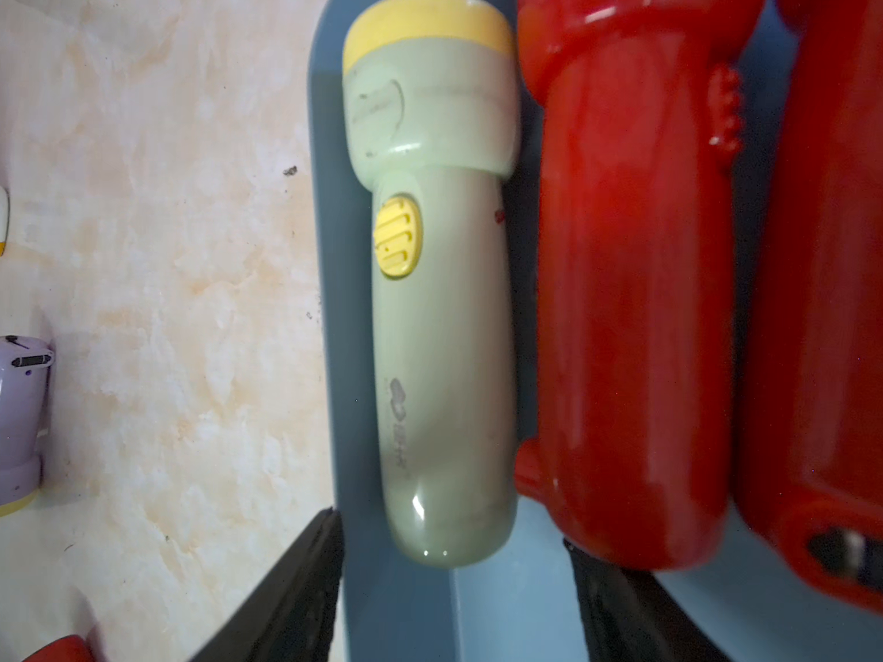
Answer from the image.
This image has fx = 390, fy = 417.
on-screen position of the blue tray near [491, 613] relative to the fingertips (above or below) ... below
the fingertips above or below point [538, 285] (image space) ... below
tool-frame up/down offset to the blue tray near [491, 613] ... down by 0.05 meters
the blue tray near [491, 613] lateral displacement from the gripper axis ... right by 0.01 meters
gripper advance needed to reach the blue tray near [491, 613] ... 0.01 meters
